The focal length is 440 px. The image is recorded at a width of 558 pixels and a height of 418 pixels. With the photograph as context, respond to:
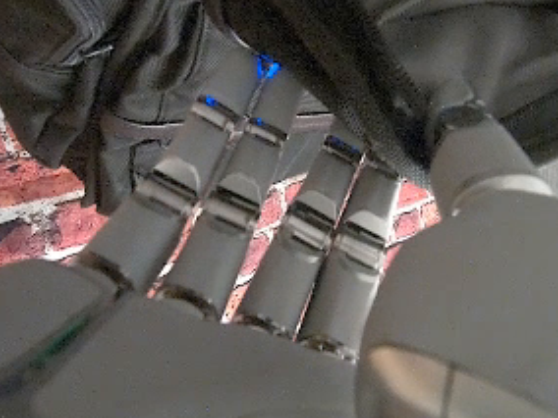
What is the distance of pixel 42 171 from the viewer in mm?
638

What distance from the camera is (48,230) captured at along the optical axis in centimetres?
62.9

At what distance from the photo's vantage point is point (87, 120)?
0.280 metres

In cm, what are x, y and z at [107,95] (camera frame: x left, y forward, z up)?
(9.4, 25.2, 5.8)

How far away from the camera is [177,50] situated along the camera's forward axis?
20.9 centimetres

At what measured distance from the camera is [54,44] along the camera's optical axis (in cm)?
21.9

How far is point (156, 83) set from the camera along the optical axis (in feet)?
0.751

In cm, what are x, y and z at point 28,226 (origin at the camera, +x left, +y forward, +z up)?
(33.3, 61.7, -2.3)

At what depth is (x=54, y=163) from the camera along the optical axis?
1.060 feet

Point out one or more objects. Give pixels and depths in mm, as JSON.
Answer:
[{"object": "backpack", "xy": [167, 8], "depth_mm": 191}]

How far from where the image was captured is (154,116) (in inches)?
10.21
